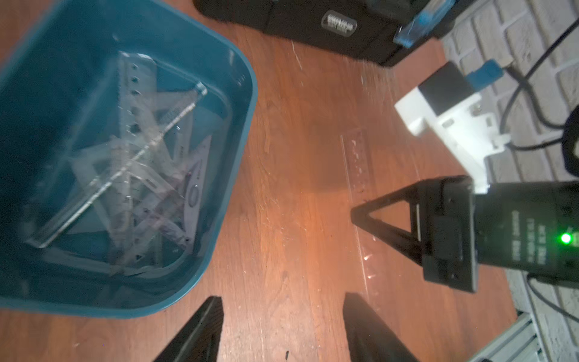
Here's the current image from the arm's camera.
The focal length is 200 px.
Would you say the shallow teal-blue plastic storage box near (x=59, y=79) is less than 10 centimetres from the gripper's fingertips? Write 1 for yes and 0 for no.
0
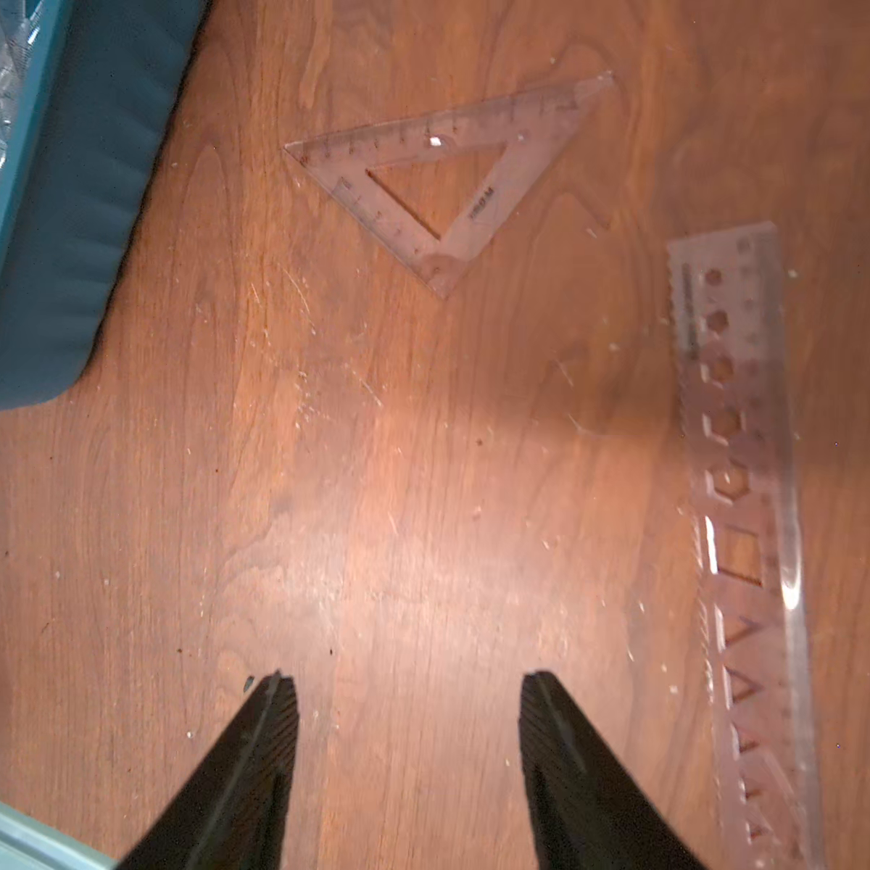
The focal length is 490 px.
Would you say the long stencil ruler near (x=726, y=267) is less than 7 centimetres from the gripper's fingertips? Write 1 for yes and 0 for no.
0
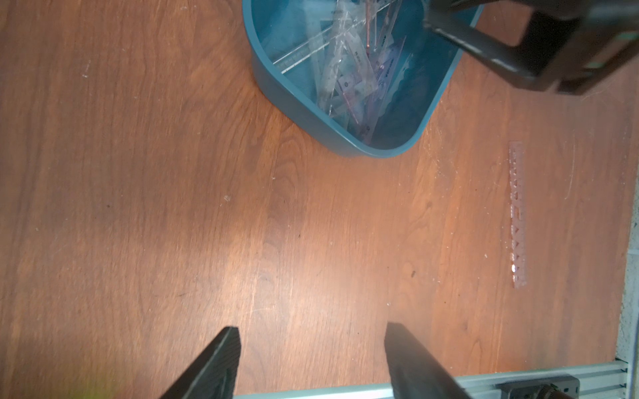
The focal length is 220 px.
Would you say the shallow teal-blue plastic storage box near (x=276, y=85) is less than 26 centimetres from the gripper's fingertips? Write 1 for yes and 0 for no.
1
